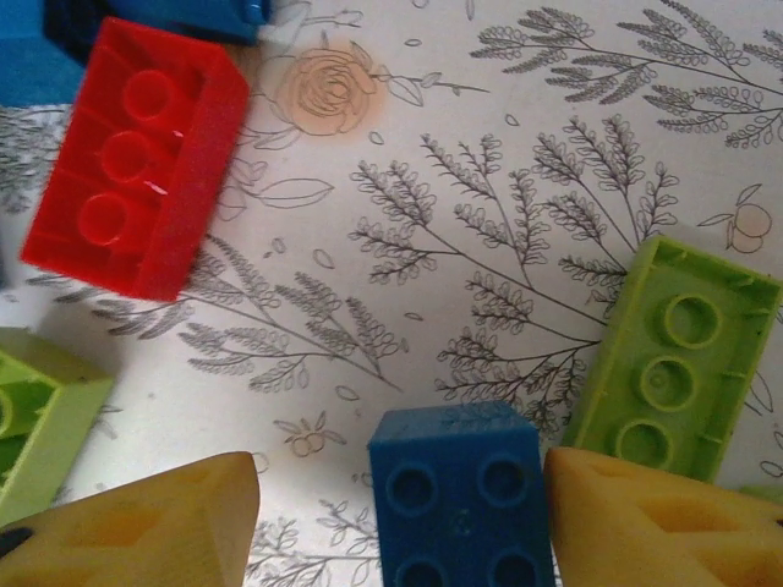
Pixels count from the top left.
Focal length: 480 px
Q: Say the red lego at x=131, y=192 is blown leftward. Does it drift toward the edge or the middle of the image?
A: The edge.
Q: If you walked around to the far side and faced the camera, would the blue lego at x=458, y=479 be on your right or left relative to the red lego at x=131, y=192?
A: Left.
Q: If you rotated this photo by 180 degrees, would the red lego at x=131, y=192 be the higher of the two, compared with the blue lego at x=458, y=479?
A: No.
